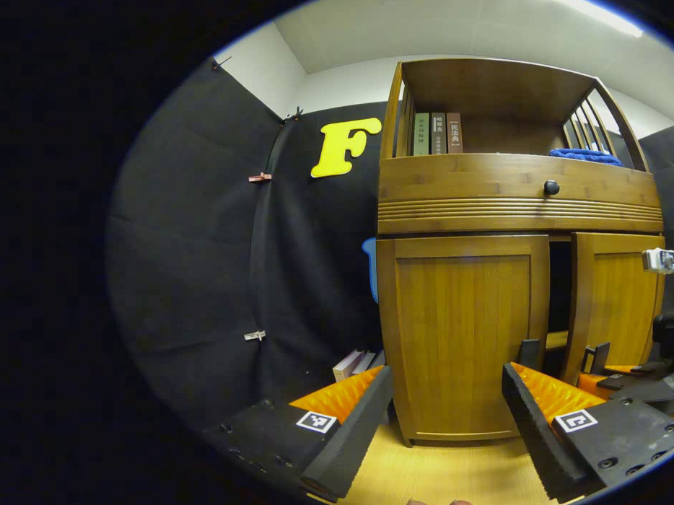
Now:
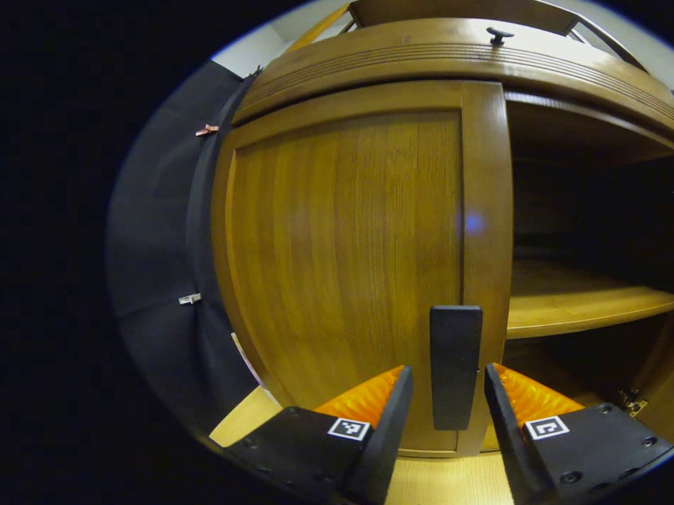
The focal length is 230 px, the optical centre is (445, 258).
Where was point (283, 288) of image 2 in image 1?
[439, 339]
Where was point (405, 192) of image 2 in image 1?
[507, 297]
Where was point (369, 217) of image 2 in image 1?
[492, 307]
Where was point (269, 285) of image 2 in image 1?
[429, 338]
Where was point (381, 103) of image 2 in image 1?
[494, 252]
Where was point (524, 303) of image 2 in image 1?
[551, 338]
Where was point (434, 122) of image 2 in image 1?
[518, 262]
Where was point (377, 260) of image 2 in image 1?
[494, 325]
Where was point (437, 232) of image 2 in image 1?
[520, 313]
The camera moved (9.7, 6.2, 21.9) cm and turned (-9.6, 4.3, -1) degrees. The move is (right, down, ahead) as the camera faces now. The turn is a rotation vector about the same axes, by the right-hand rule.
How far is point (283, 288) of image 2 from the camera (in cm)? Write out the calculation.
In image 1: (439, 339)
Lens distortion: too large to triangulate
Depth by eye ≈ 15.8 cm
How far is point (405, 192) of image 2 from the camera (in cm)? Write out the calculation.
In image 1: (507, 297)
Lens distortion: too large to triangulate
Depth by eye ≈ 14.6 cm
